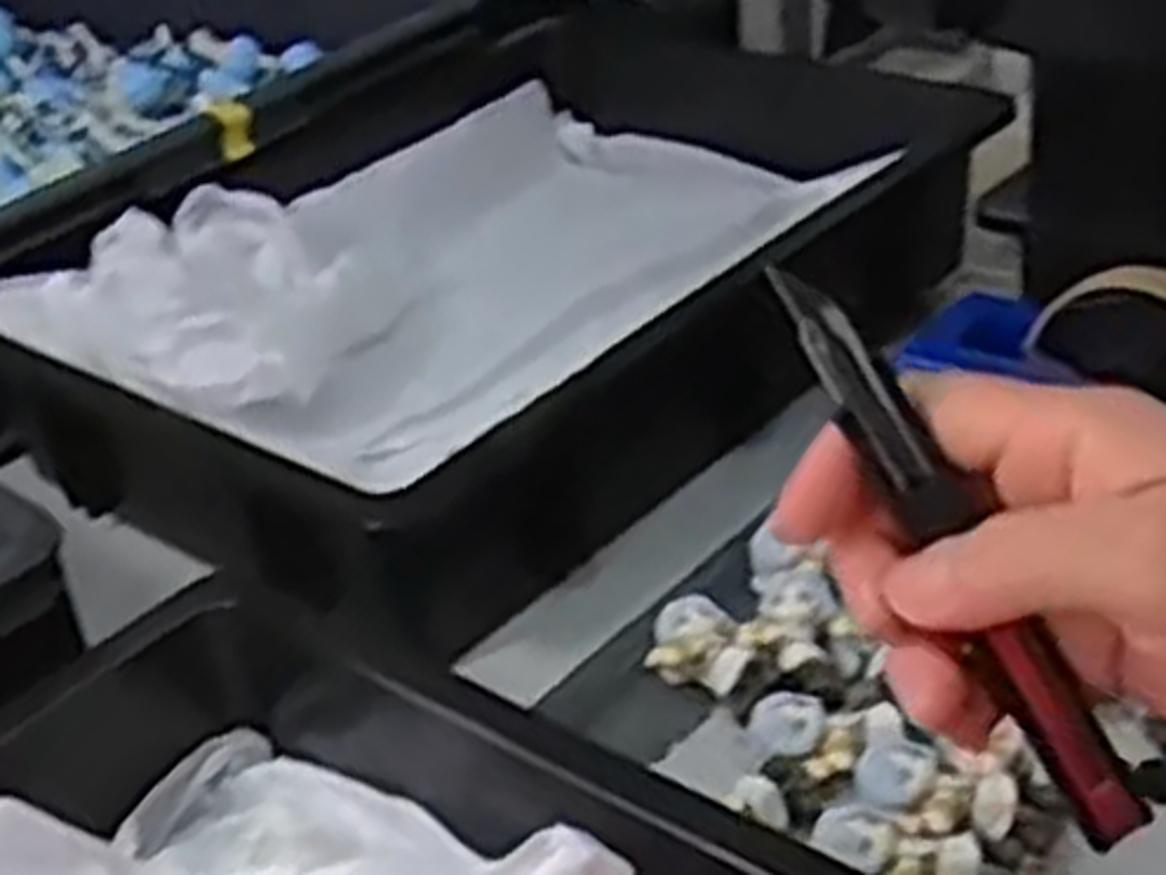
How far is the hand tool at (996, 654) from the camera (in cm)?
36.1
